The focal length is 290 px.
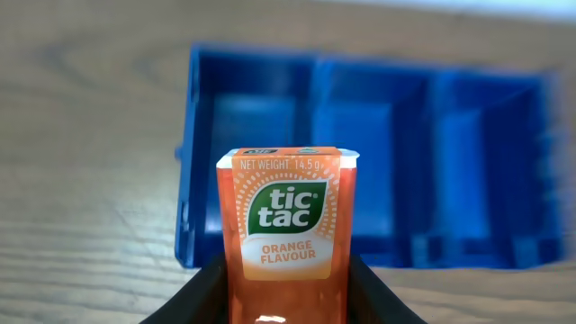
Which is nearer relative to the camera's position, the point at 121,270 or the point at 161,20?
the point at 121,270

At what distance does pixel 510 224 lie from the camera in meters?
0.258

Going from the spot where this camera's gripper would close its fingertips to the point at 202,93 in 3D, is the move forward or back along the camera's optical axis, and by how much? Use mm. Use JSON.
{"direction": "forward", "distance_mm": 122}

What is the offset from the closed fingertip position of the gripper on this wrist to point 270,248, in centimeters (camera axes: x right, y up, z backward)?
(-0.3, 1.2, 1.6)

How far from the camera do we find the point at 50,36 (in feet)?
0.886

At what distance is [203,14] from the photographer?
29.3 cm

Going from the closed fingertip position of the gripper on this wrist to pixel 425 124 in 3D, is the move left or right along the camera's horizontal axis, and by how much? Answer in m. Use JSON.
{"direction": "right", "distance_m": 0.119}

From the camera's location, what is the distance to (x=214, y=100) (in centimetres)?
27.7

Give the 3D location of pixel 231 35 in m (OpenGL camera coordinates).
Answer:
(-0.051, 0.129, -0.294)

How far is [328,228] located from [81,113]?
0.902ft

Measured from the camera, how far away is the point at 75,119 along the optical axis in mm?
262

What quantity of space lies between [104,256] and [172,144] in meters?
0.111

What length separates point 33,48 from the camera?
0.267m

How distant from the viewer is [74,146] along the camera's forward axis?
0.259 metres

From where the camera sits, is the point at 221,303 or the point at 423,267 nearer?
the point at 221,303

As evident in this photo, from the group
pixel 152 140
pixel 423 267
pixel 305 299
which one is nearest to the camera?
pixel 305 299

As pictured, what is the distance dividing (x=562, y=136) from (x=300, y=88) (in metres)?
0.312

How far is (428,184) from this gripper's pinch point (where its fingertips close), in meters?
0.185

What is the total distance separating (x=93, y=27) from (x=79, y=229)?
189mm

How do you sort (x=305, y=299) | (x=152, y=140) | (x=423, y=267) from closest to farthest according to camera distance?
(x=305, y=299) < (x=423, y=267) < (x=152, y=140)

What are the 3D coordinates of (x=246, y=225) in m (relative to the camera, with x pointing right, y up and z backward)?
(-0.010, -0.017, -0.080)

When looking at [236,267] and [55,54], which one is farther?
[55,54]

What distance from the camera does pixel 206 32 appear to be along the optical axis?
29.0 centimetres

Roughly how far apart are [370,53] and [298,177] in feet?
0.912

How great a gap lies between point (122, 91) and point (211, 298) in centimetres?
25.8

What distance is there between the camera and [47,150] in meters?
0.255

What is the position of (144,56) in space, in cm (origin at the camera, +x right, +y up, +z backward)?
(-13.2, 10.3, -27.9)
